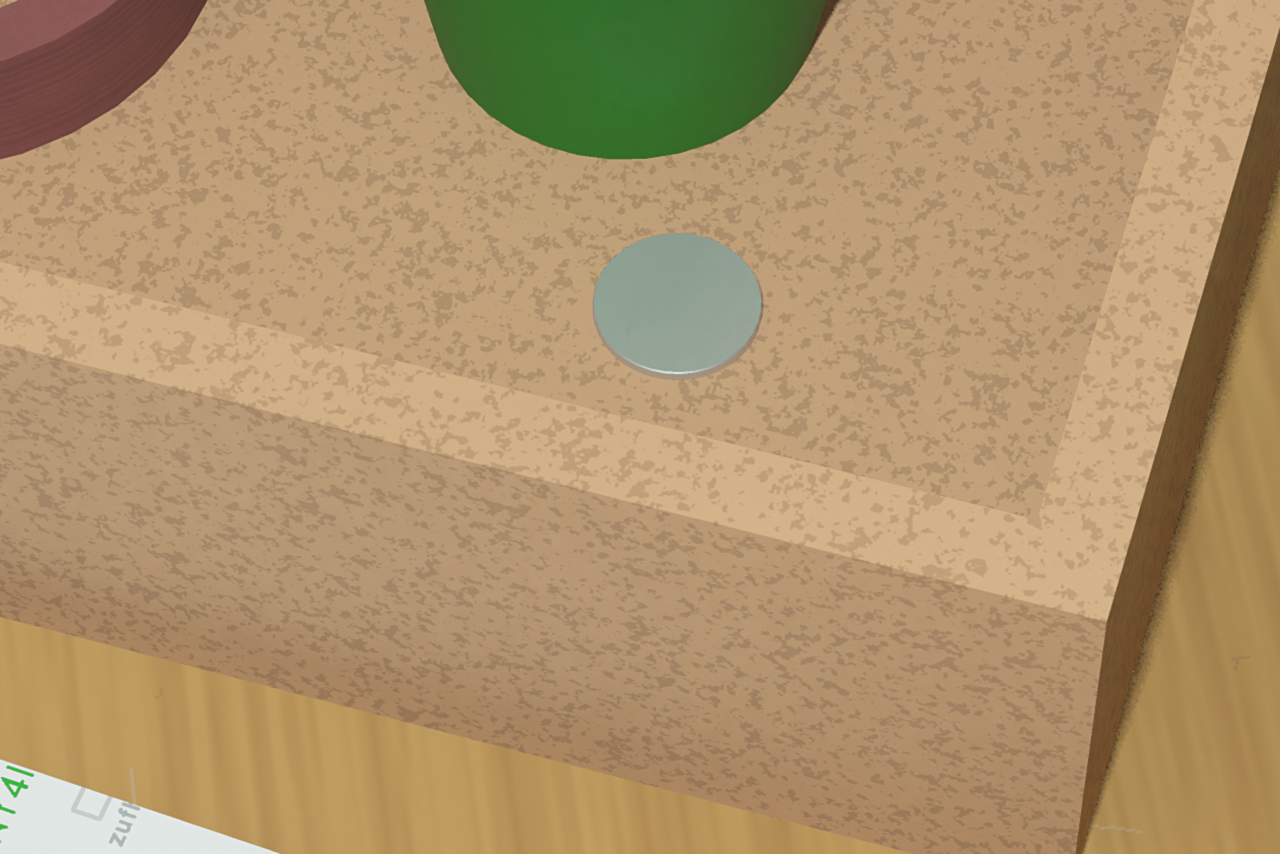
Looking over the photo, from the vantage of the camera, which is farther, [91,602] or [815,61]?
[815,61]

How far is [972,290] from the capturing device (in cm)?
80.8

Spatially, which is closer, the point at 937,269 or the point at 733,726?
the point at 733,726

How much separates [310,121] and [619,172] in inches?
1.89

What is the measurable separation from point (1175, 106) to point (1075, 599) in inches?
3.13

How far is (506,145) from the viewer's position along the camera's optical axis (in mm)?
823

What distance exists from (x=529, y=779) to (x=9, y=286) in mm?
107

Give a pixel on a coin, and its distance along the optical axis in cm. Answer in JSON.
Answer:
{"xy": [677, 306], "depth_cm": 80.5}

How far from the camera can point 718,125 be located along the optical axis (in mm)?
818

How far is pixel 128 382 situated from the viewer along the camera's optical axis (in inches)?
28.20

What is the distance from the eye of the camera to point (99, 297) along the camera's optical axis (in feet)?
2.367

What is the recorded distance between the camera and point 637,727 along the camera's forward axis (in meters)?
0.754

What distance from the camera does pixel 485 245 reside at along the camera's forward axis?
813 millimetres

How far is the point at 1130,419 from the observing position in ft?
2.331

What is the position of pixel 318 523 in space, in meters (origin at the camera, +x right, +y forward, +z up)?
(-0.043, 0.733, -0.013)

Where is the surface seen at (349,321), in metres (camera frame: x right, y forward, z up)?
(-0.043, 0.806, 0.016)

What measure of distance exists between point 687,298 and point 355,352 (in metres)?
0.100
